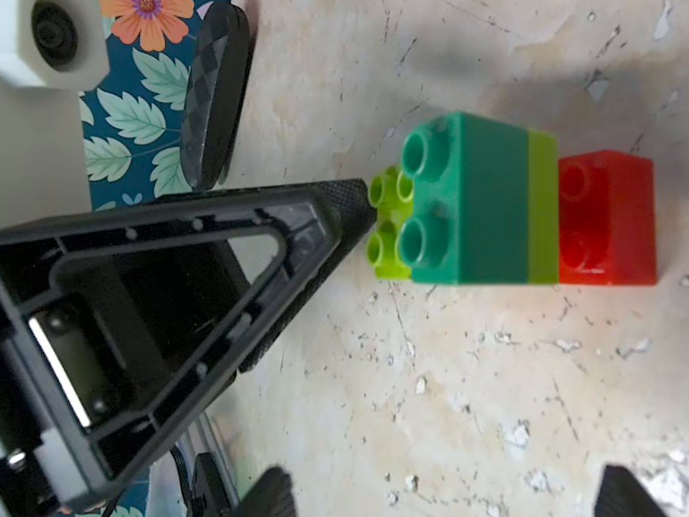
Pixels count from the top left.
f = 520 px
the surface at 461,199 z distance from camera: 101 mm
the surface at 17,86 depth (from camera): 161 mm
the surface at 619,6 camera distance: 133 mm
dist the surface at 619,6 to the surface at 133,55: 567 mm
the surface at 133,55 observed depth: 591 mm
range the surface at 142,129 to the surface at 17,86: 482 mm
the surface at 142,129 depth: 617 mm
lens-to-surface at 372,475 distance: 247 mm
